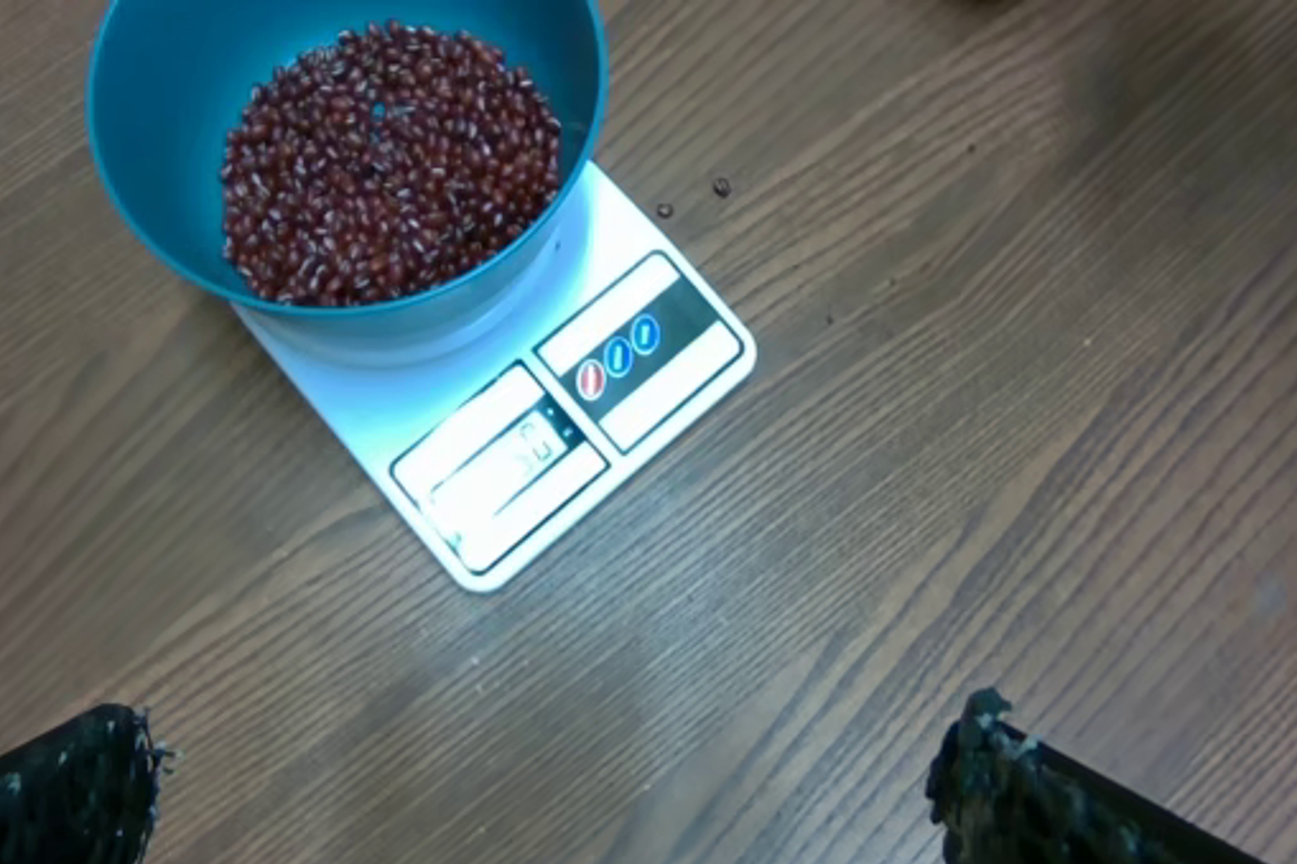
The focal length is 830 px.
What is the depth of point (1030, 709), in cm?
31.7
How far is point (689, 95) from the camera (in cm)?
38.0
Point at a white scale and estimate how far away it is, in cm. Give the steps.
Location: (498, 411)
Opposite edges: (357, 457), (647, 219)
Span in the image = √((647 − 357)² + (457 − 219)²) = 375 px
Real span ≈ 15.2 cm
Depth = focal length × real span ÷ span in the image = 830 × 15.2 ÷ 375 = 33.6 cm
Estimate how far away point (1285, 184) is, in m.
0.364
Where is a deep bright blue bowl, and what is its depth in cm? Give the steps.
Location: (187, 52)
Opposite edges: (95, 160), (587, 160)
Span in the image = 587 − 95 = 492 px
Real span ≈ 16.0 cm
Depth = focal length × real span ÷ span in the image = 830 × 16.0 ÷ 492 = 27.0 cm
